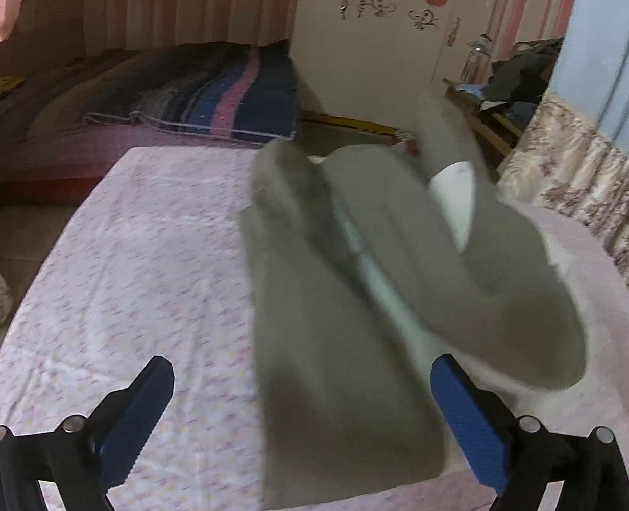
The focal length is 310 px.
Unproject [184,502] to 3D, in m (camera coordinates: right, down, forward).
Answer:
(-0.080, 0.155, 0.140)

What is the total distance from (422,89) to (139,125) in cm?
225.4

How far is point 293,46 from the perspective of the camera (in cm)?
205.6

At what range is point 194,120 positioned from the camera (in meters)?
1.083

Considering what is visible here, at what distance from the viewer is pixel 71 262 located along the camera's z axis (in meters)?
0.254

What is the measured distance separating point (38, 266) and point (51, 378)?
128.8 cm

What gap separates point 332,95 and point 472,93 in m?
1.189

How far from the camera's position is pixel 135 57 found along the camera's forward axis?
1828 mm

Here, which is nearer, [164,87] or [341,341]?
[341,341]

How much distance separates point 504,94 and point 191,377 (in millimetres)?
1858

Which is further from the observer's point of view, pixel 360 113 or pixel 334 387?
pixel 360 113

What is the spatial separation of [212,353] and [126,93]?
145.0 cm

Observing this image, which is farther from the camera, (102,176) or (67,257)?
(102,176)

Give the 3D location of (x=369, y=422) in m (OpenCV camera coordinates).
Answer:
(0.033, 0.095, 0.162)

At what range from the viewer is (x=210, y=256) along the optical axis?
295 mm

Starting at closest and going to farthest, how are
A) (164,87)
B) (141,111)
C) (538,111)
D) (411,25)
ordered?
(538,111), (141,111), (164,87), (411,25)

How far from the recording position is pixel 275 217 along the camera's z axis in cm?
25.3

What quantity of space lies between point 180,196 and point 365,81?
2428 millimetres

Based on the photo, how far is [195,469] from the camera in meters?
0.159

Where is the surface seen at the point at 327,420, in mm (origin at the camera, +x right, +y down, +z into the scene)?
(8, 93, 161)

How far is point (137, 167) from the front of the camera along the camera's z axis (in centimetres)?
38.9

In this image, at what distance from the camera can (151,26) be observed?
7.010ft

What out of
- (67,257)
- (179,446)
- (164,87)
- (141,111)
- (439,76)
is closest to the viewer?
(179,446)
